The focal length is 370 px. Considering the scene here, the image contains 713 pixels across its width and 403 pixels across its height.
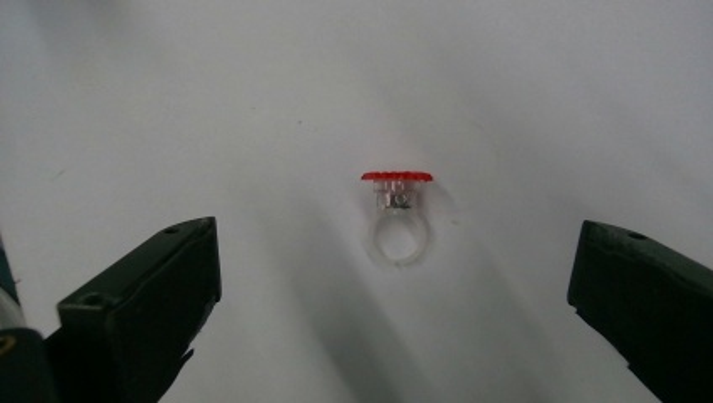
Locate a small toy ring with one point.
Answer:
(397, 214)

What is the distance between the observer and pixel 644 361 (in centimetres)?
6.8

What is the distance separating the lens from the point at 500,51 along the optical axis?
0.478ft

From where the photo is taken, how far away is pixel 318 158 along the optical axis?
0.144 m

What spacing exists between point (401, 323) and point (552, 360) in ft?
0.157

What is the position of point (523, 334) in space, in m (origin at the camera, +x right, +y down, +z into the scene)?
(0.054, 0.043, 0.117)

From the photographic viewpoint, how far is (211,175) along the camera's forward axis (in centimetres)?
14.9

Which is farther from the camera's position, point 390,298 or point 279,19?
point 279,19

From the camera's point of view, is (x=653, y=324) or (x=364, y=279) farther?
(x=364, y=279)

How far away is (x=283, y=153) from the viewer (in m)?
0.147

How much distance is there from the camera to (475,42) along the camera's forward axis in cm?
14.8

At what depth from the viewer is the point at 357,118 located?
14.6 centimetres

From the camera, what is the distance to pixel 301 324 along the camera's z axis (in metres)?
0.127

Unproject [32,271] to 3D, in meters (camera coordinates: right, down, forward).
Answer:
(-0.131, 0.028, 0.147)

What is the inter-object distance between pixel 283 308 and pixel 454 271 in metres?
0.061

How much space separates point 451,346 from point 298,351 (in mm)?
51

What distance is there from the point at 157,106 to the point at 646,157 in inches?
7.66

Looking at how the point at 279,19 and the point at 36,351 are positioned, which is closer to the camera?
the point at 36,351
